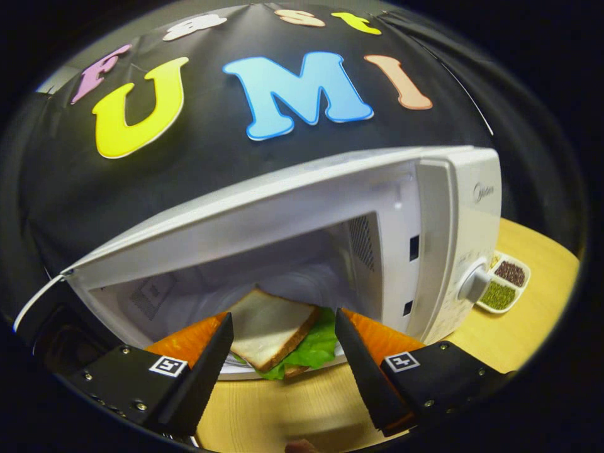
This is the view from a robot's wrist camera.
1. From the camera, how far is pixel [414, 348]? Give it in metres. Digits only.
0.079
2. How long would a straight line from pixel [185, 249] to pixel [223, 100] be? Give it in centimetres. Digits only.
44.5
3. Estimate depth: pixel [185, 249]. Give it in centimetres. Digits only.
10.6
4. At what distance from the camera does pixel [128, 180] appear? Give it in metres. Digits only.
0.334
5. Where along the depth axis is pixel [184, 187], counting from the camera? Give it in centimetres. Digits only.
38.5
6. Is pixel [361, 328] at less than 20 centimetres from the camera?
yes
